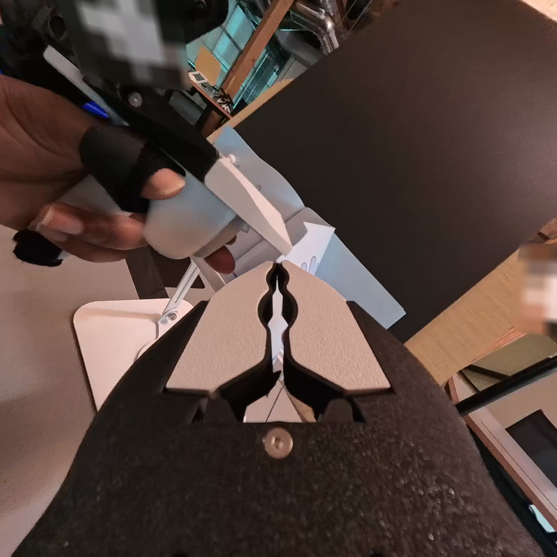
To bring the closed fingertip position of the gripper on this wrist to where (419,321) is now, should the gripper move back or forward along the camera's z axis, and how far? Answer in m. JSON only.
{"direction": "forward", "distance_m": 0.056}

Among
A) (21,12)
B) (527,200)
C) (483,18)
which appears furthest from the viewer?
(483,18)

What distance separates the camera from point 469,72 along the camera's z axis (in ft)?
0.805

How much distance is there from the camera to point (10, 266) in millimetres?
263

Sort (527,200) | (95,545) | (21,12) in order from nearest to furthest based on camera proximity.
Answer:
(95,545) → (21,12) → (527,200)

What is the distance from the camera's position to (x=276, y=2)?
3.250 metres

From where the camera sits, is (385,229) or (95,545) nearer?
(95,545)

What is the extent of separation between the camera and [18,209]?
132mm

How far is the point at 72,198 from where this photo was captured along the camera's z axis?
132 mm

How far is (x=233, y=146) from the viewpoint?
25.9 cm

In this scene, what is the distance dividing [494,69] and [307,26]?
15.777 ft

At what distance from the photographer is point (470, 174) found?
22.1cm

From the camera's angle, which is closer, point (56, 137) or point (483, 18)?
point (56, 137)

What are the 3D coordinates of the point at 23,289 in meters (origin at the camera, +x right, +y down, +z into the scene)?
(-0.281, 0.012, 0.258)

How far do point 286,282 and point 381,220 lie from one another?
0.156 meters

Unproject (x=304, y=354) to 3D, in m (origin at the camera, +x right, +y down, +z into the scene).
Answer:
(0.008, 0.024, 0.073)

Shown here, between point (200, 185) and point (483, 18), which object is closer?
point (200, 185)

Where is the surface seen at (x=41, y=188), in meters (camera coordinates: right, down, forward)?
(-0.133, -0.050, 0.131)

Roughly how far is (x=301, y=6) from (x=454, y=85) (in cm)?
484.2

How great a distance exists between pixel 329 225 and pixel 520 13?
329mm

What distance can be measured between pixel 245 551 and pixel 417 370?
0.058m

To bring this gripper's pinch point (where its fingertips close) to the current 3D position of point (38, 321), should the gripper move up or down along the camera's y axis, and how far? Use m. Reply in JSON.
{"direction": "down", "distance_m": 0.054}

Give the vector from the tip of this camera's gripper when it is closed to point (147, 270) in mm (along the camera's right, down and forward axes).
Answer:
(-225, -6, 257)

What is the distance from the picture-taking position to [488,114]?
23.2 centimetres

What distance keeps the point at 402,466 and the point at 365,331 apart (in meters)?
0.041

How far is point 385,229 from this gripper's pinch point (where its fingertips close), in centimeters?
13.0

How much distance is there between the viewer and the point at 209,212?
0.116 m
